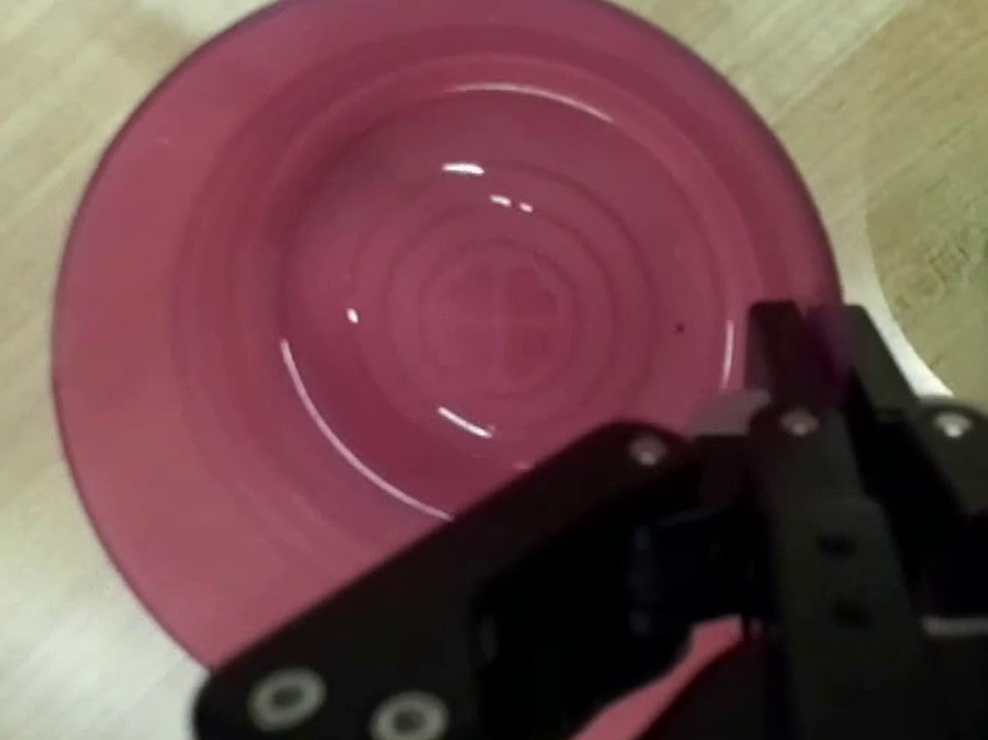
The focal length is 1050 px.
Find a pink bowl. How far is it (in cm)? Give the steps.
Pixel: (445, 210)
Opposite edges: (60, 426), (731, 88)
Size in the image = sqrt((731 - 60)^2 + (426 - 88)^2) = 751 px
Physical size: about 13.8 cm
Depth = focal length * physical size / size in the image = 1050 * 13.8 / 751 = 19.3 cm
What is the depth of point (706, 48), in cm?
19.5
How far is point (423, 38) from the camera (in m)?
0.183
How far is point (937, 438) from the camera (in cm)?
12.4
